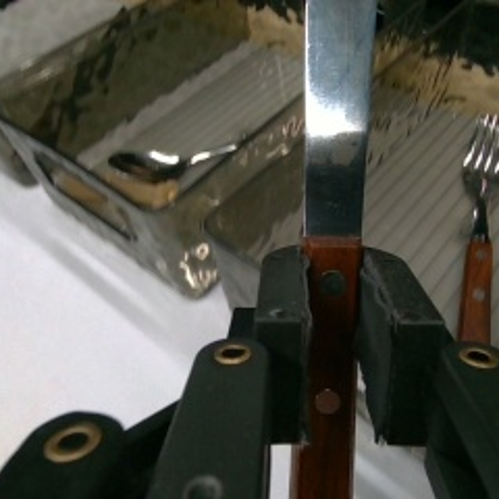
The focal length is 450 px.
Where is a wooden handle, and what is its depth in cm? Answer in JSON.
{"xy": [477, 314], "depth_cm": 22.7}
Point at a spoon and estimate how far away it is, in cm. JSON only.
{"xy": [154, 167], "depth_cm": 31.8}
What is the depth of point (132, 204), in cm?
20.5
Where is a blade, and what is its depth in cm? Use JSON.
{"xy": [348, 148], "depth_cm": 8.6}
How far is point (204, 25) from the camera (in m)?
0.37
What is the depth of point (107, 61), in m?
0.32
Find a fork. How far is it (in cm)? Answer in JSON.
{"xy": [485, 159], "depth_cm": 30.9}
